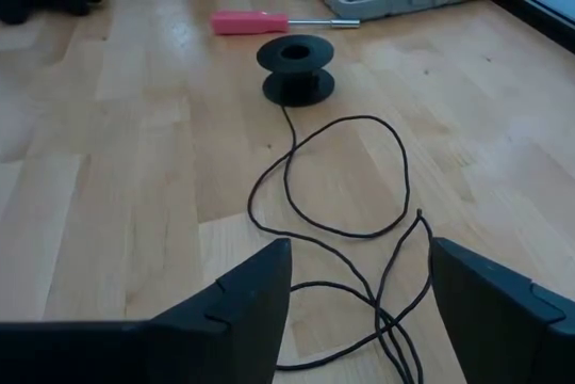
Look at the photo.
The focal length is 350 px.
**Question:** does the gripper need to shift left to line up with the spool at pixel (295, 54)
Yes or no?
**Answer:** yes

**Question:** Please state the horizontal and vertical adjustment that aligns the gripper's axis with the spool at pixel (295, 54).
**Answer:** The gripper should go 1.5 in to the left and 2.5 in up.

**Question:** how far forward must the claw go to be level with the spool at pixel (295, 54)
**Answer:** Estimated 9.1 in.

